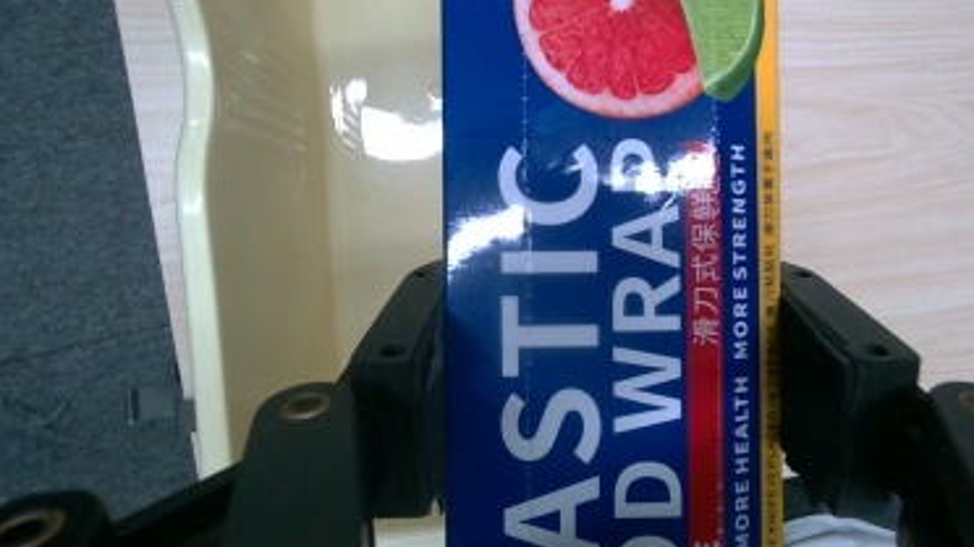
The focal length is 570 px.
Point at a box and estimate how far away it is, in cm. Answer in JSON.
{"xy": [608, 51], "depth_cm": 8.3}
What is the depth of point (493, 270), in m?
0.082
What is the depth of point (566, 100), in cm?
8.3
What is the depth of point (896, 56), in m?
0.398
